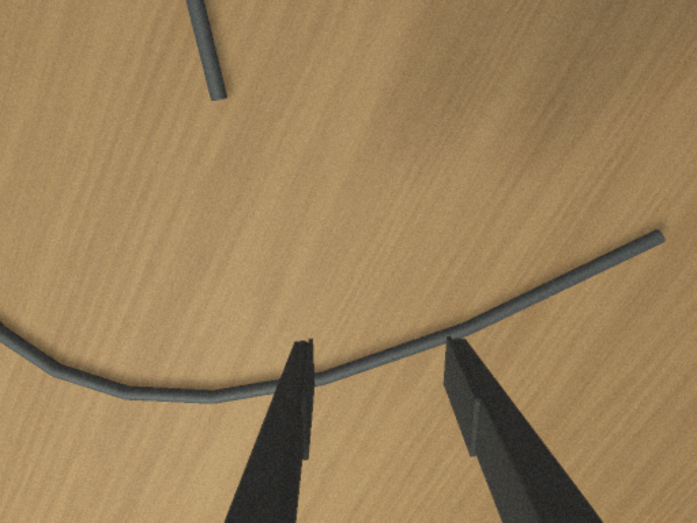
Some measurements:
[request] Which way is the point at (139, 86) from the gripper, left or right?
[reply] left
[request] How far am I from the point at (583, 34), measured at the fingertips? Answer in centimeters. Number only.
[reply] 14.1
[request] If we only count the gripper's forward direction, how far is the point at (102, 160) from the fingertips? Answer in centimeters. Number only.
[reply] 7.6
